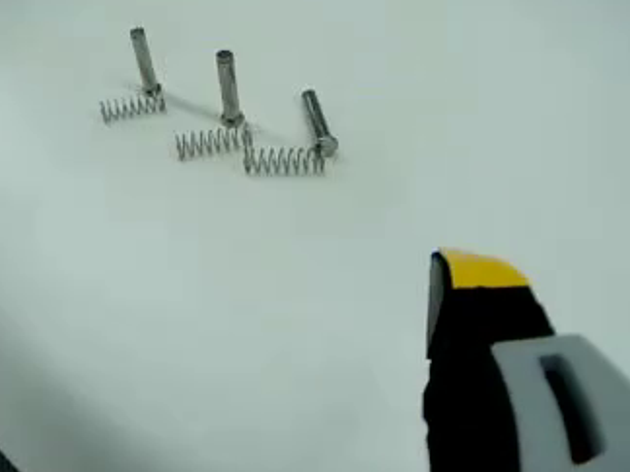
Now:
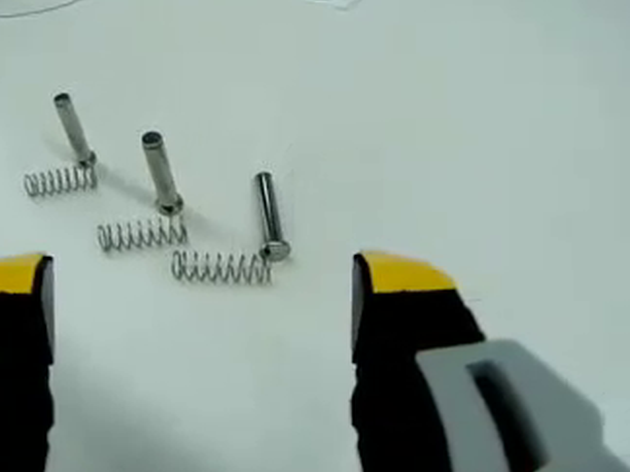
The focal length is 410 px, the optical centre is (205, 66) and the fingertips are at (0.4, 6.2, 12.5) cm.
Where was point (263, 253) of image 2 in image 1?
[316, 148]
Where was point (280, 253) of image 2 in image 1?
[330, 148]
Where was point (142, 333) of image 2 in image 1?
[220, 217]
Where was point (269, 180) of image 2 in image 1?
[314, 97]
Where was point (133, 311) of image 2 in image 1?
[210, 201]
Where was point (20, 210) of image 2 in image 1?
[97, 132]
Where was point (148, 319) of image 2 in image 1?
[221, 209]
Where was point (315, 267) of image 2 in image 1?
[361, 170]
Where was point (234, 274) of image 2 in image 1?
[294, 165]
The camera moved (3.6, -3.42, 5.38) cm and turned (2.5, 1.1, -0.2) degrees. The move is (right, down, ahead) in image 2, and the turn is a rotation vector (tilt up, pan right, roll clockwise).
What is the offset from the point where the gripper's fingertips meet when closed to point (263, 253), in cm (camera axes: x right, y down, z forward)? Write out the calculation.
Match in image 1: (316, 148)
Lens distortion: too large to triangulate
Depth by eye ≈ 19.5 cm
Right of the camera ≈ 3.0 cm
Down from the camera ≈ 9.7 cm
Offset = (right, down, depth) - fingertips = (3.0, 9.7, 19.5) - (0.4, 6.2, 12.5) = (2.6, 3.5, 7.0) cm
Would the fingertips close on that exact spot? no
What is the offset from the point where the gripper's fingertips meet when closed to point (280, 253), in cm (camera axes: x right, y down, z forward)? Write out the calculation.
Match in image 1: (330, 148)
Lens distortion: too large to triangulate
Depth by eye ≈ 19.7 cm
Right of the camera ≈ 4.0 cm
Down from the camera ≈ 9.8 cm
Offset = (right, down, depth) - fingertips = (4.0, 9.8, 19.7) - (0.4, 6.2, 12.5) = (3.6, 3.6, 7.2) cm
Would the fingertips close on that exact spot? no
